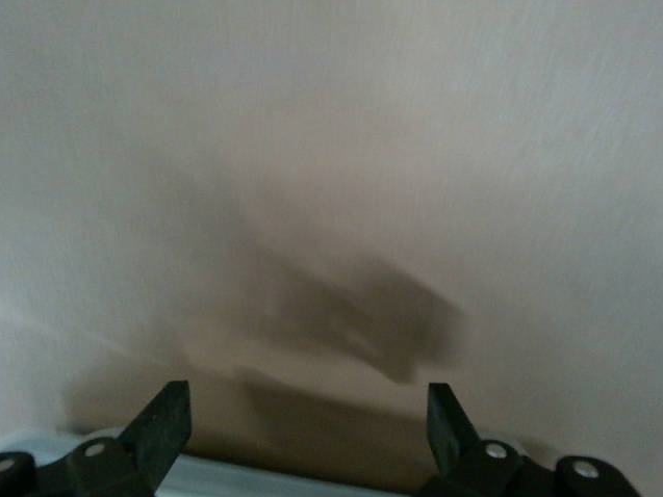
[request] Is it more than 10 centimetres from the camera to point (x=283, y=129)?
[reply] yep
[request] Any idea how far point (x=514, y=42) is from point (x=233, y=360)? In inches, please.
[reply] 5.9
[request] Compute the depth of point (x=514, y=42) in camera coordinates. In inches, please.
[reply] 4.3
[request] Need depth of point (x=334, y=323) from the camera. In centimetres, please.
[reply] 15.6
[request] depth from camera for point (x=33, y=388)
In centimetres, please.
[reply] 18.8
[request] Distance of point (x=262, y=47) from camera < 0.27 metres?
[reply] yep
